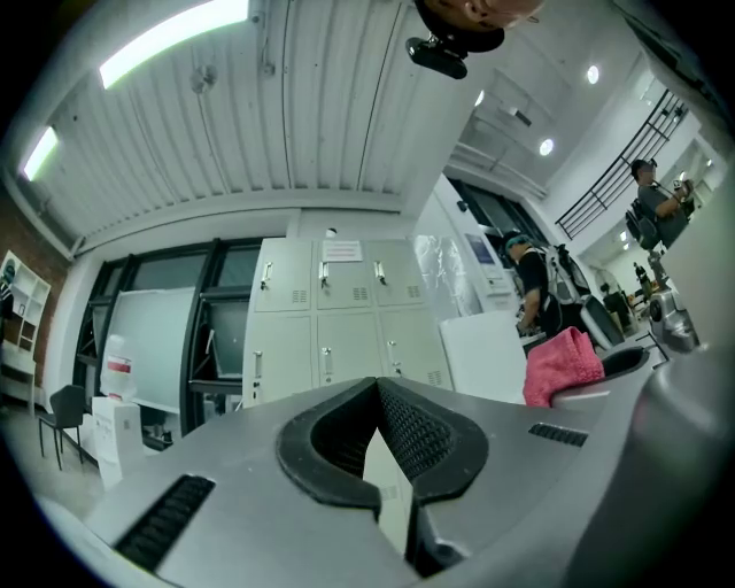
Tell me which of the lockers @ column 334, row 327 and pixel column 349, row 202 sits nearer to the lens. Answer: lockers @ column 334, row 327
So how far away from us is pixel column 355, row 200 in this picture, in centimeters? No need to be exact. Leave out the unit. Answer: 176
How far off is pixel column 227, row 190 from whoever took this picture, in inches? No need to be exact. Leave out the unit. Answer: 57
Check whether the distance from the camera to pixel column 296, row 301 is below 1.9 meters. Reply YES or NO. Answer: YES
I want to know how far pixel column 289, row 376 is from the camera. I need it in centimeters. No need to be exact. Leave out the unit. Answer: 62
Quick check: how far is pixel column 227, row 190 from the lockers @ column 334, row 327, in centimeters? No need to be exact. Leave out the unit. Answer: 206
